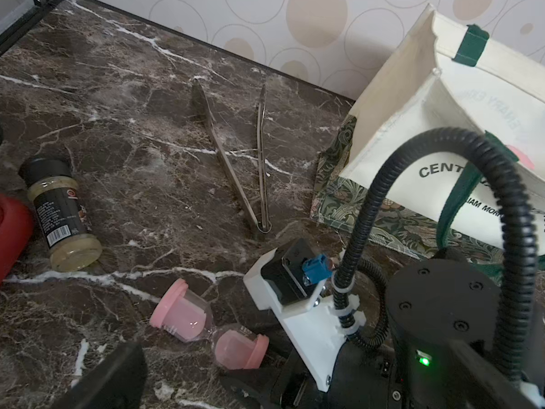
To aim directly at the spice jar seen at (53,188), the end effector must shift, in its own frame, down.
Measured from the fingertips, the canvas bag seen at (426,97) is 237 mm away.
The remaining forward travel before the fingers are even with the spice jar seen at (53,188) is 193 mm.
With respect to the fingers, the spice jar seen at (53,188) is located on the left.
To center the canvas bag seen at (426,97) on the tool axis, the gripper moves 117 mm right and 33 mm up.
